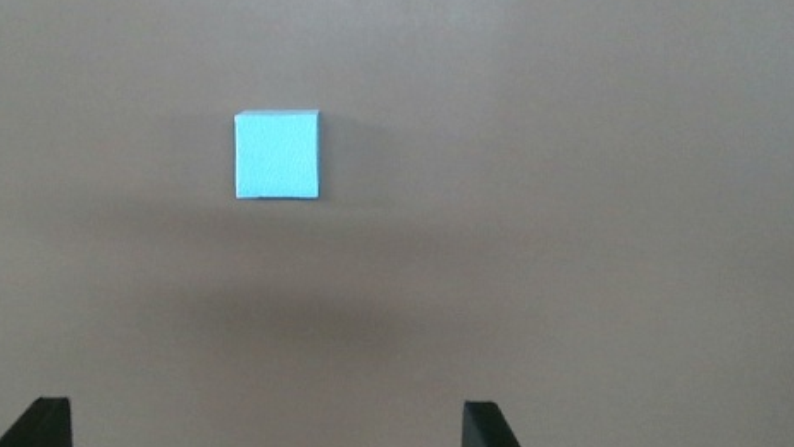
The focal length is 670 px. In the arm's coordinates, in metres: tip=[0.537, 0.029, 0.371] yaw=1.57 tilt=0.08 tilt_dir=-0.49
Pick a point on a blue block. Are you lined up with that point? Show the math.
Blue block: pixel (278, 165)
Spot straight below the gripper: (314, 178)
Gap right in the image ≈ -0.027 m
Gap up in the image ≈ 0.010 m
Image right, in the arm's axes = (cos(yaw), sin(yaw)) = (cos(1.57), sin(1.57)) = (0.001, 1.000)
Image up, in the arm's axes = (-sin(yaw), cos(yaw)) = (-1.000, 0.001)
Move = gap right × image right + gap up × image up = -0.027 × (0.001, 1.000) + 0.010 × (-1.000, 0.001) = (-0.010, -0.027) m
New position = tip + move = (0.537, 0.029) + (-0.010, -0.027) = (0.527, 0.002) m
Distance to move = √((-0.010)² + (-0.027)²) = 0.029 m
Lined up (within 0.02 m)? 0.029 ≥ 0.02, so no
